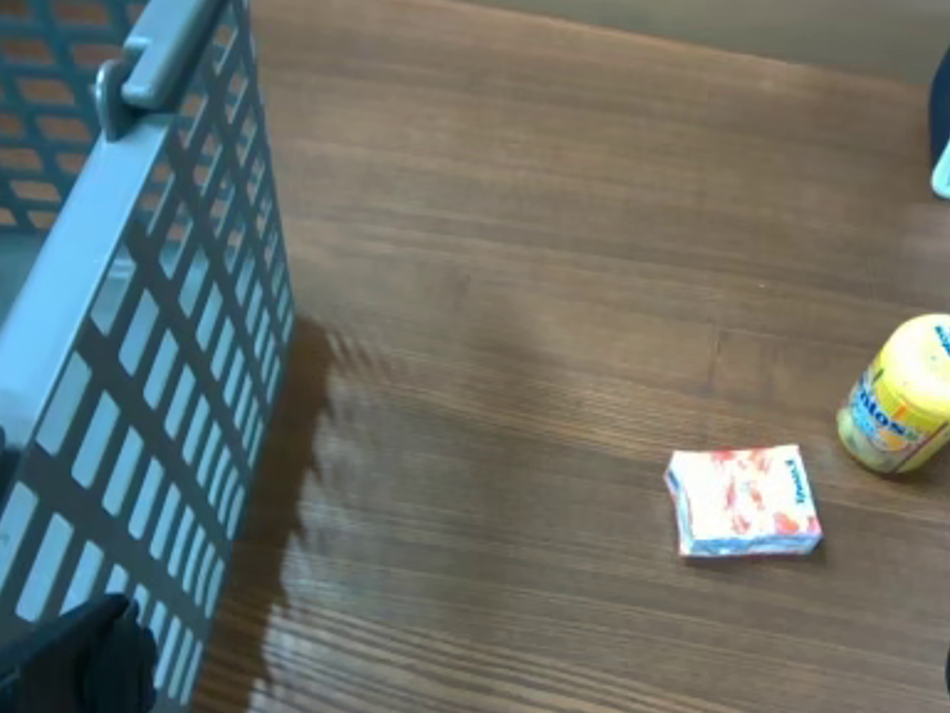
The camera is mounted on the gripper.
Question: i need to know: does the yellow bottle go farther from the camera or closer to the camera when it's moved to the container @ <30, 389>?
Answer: Closer.

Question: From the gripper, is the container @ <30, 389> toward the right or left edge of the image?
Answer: Left.

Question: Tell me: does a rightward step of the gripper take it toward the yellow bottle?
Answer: Yes.

